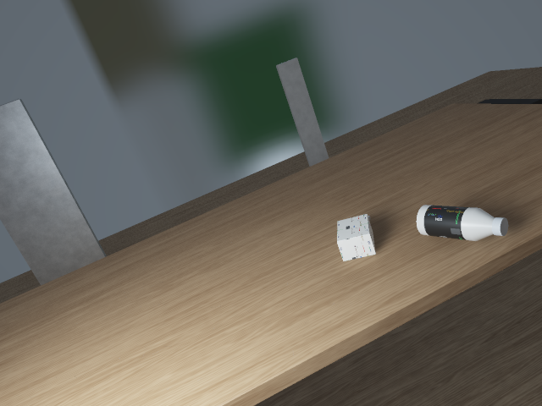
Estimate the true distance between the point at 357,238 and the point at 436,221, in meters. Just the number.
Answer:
0.142
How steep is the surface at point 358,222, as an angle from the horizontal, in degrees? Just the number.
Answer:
0
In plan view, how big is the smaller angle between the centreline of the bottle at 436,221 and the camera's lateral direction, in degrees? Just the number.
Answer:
49
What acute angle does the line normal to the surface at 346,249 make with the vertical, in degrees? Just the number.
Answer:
90
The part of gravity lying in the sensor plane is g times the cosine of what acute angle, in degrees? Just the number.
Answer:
19
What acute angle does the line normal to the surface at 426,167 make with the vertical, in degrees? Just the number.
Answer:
0
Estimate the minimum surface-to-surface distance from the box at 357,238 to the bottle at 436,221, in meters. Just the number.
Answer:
0.085
